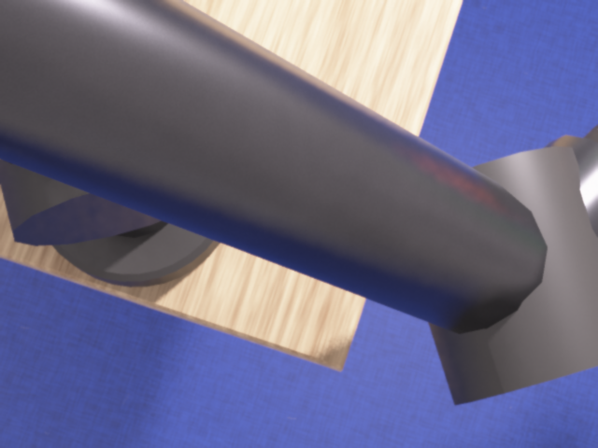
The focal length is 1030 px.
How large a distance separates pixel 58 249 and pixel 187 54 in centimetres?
32.4

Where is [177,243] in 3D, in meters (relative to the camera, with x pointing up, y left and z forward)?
(-0.012, 0.073, 0.621)

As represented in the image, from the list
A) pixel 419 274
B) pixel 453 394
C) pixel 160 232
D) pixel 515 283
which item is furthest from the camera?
pixel 160 232

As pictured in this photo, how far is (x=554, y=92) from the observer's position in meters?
1.538

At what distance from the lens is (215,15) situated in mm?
685

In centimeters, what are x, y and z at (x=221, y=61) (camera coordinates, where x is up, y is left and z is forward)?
(5.3, 2.5, 33.8)

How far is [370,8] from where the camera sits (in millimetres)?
687

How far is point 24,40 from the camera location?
0.940ft

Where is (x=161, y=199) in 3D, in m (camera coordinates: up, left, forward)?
(0.008, 0.046, 0.344)

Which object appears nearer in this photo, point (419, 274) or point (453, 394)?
point (419, 274)

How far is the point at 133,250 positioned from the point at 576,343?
27.5cm

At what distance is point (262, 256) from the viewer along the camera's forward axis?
394 millimetres

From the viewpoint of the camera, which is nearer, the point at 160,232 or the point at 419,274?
the point at 419,274

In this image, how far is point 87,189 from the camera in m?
0.340

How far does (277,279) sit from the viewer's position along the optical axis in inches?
25.70

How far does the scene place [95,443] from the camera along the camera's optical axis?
1.436 meters

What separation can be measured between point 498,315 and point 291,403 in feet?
3.308

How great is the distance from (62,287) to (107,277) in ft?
2.909

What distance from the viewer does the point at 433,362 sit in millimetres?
1462

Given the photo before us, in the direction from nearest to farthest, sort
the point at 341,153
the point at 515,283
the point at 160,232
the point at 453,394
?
the point at 341,153 < the point at 515,283 < the point at 453,394 < the point at 160,232

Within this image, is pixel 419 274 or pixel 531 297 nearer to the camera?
pixel 419 274

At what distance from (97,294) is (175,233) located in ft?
2.899

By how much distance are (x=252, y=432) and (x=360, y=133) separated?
1.107 metres
